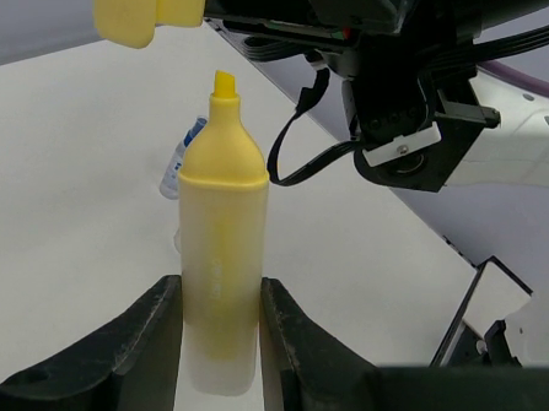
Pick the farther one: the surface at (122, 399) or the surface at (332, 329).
Comparing the surface at (122, 399) with the surface at (332, 329), the object at greater depth is the surface at (332, 329).

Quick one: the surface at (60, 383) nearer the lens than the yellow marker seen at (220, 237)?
yes

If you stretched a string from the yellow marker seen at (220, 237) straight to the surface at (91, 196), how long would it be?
The 3D distance between the yellow marker seen at (220, 237) and the surface at (91, 196) comes to 19.6 inches.

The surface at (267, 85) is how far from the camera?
Measured from the camera, the surface at (267, 85) is 35.6 inches away.

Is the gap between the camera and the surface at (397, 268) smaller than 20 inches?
no

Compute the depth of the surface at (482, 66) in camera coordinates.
Looking through the camera, the surface at (482, 66) is about 11.3 inches away.

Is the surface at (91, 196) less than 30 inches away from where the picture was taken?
yes

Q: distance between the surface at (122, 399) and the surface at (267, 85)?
The surface at (122, 399) and the surface at (267, 85) are 34.3 inches apart.

